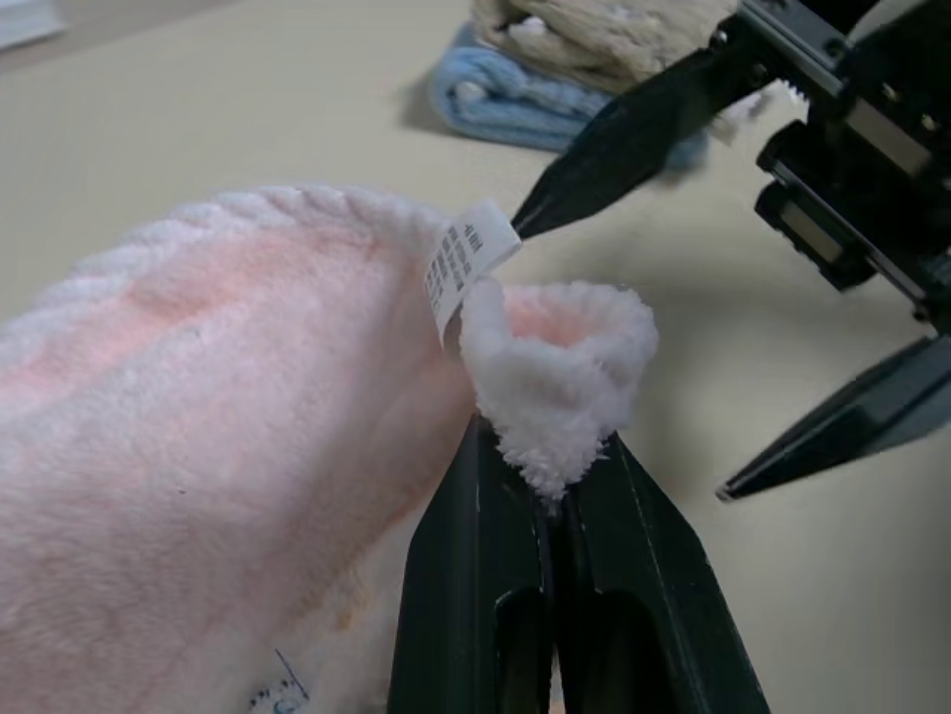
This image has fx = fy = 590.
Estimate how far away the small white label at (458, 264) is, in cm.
9.9
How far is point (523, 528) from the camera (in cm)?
6.3
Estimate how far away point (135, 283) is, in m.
0.122
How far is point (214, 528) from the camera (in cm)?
10.7
